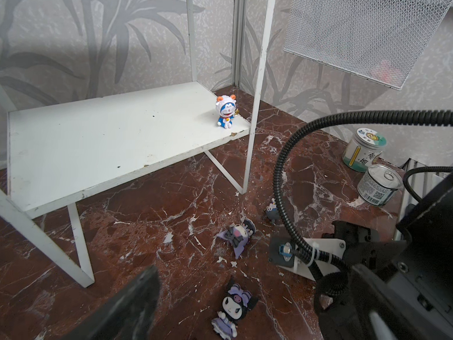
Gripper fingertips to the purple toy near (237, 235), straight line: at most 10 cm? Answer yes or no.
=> no
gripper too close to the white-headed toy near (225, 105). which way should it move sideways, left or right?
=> right
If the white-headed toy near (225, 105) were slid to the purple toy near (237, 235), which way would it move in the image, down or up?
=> down
